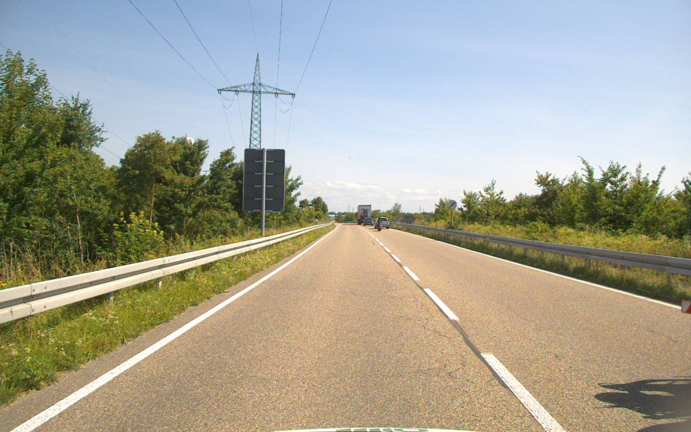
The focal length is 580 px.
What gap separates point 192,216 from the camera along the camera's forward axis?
1436 inches

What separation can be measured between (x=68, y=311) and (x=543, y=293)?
341 inches

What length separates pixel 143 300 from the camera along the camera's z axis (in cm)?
878

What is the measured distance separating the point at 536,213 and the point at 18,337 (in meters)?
39.9

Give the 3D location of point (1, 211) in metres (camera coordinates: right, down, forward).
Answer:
(-8.58, -0.03, 14.25)

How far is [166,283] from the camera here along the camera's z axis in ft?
33.2

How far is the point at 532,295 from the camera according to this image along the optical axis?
1157 cm

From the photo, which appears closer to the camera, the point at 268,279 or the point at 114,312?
the point at 114,312

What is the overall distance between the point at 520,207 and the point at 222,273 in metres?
41.7

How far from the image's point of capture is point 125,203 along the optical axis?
3260 cm

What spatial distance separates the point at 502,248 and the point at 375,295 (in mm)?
13955

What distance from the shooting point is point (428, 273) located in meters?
16.2

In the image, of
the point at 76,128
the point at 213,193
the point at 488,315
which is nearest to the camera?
the point at 488,315

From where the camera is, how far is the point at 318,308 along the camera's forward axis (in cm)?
960

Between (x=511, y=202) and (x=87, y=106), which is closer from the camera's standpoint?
(x=87, y=106)

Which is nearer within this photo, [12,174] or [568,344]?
[568,344]

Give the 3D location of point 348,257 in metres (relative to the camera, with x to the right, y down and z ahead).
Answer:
(-0.11, 1.63, 22.32)

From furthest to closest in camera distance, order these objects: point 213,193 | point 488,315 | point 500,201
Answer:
point 500,201 > point 213,193 > point 488,315

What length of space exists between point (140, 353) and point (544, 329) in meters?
5.34

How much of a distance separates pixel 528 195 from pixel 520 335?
4491 cm

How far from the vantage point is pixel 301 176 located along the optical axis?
228 feet

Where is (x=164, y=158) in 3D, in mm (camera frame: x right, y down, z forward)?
(-9539, -2607, 29721)

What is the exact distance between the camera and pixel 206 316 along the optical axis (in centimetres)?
872
